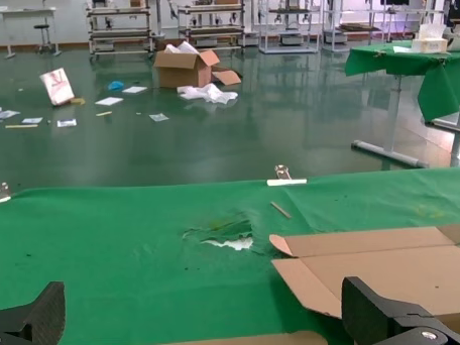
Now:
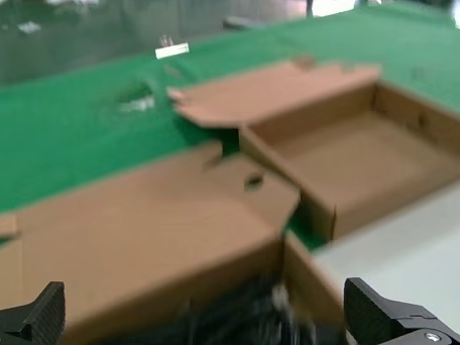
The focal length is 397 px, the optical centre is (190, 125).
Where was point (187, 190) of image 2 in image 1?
out of view
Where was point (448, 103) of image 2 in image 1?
out of view
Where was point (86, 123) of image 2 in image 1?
[168, 254]
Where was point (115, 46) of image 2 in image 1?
[234, 150]
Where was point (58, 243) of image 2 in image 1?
out of view
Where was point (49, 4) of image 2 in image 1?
[183, 99]
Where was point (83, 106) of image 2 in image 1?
[172, 230]
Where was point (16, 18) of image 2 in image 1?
[151, 107]
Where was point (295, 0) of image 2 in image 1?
[439, 131]
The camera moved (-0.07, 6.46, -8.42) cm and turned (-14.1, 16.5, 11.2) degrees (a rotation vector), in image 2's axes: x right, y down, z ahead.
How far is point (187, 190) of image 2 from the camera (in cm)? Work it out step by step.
In image 1: out of view, so can't triangulate
Estimated depth ≈ 45.8 cm
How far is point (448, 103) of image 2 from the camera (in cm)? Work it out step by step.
In image 1: out of view, so can't triangulate
Estimated depth ≈ 62.0 cm
